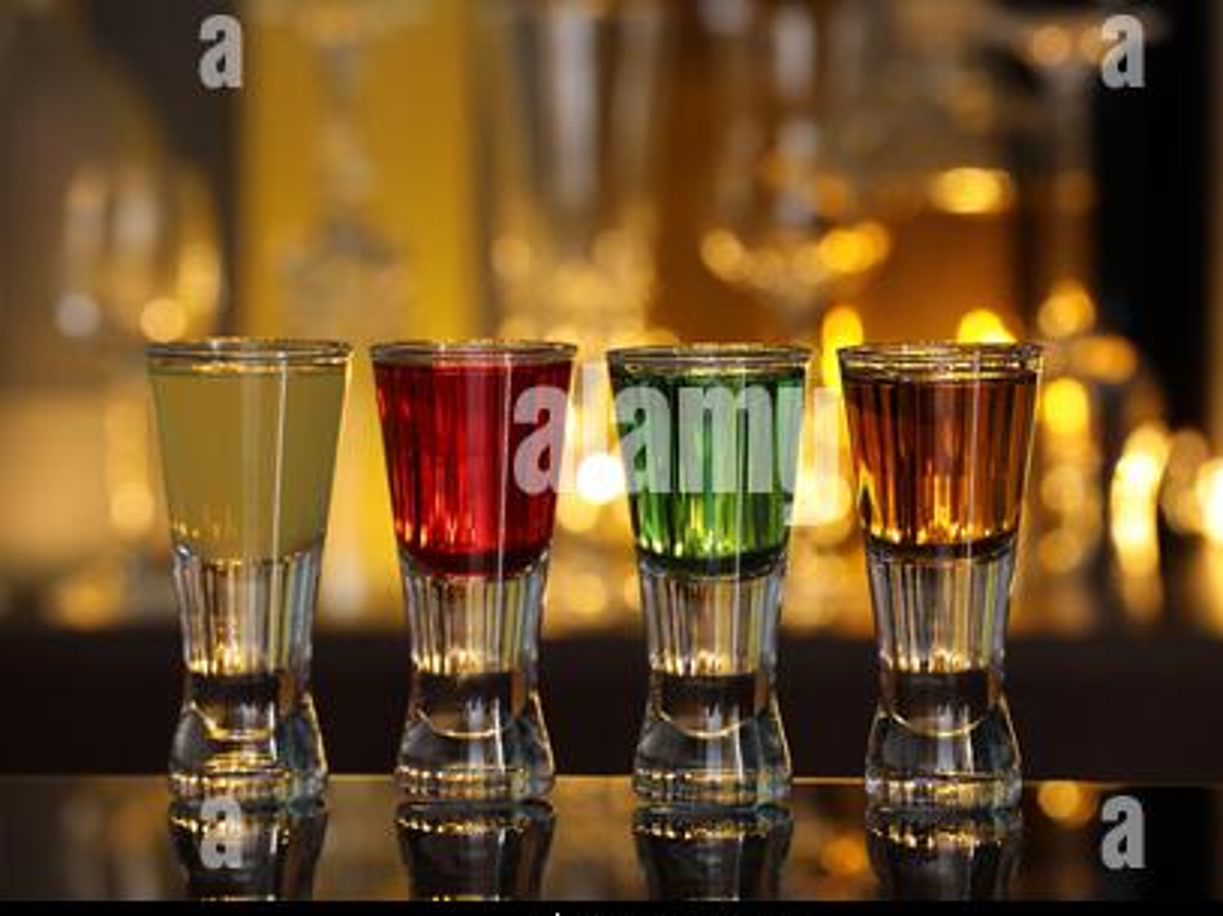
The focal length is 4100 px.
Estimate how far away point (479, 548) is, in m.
0.926
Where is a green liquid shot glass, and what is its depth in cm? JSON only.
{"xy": [250, 557], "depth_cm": 92.7}
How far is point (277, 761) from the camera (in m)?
0.931
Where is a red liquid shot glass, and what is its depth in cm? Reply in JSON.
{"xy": [476, 554], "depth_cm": 92.7}
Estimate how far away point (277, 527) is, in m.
0.926
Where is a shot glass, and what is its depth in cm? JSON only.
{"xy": [942, 560], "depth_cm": 91.6}
